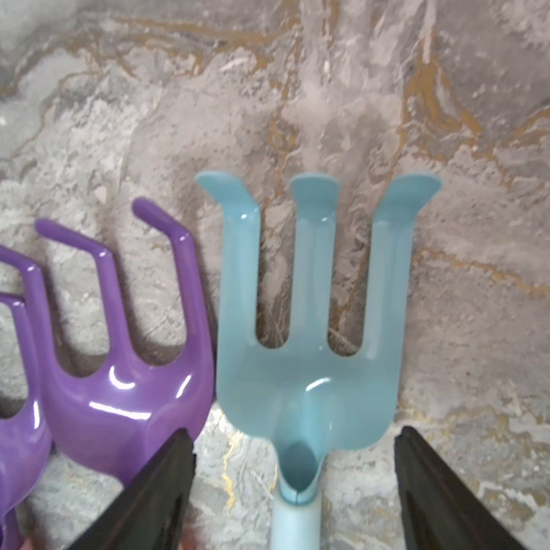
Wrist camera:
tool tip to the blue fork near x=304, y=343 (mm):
31
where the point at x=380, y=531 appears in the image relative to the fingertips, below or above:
below
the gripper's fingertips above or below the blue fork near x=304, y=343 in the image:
below
